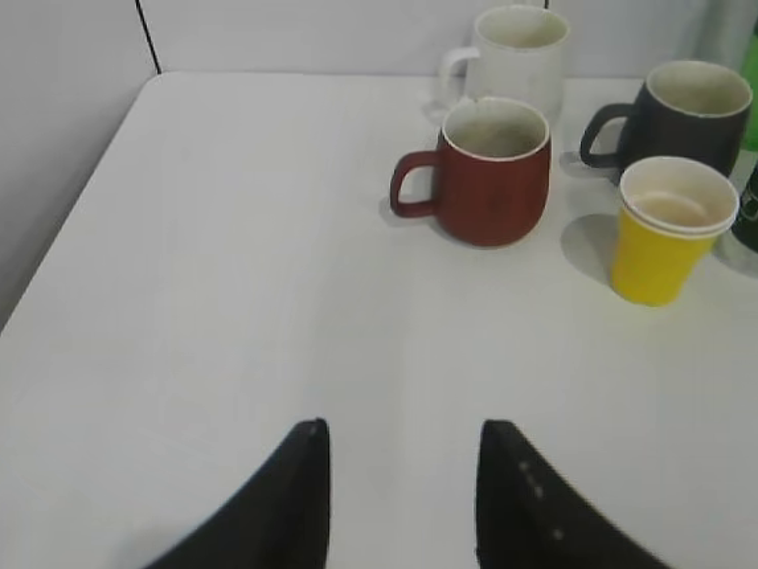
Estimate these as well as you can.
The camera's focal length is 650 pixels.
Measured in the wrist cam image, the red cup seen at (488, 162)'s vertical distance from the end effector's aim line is 0.002 meters up.
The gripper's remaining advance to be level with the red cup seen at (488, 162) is 0.345 meters.
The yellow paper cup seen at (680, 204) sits 0.447 meters from the camera.
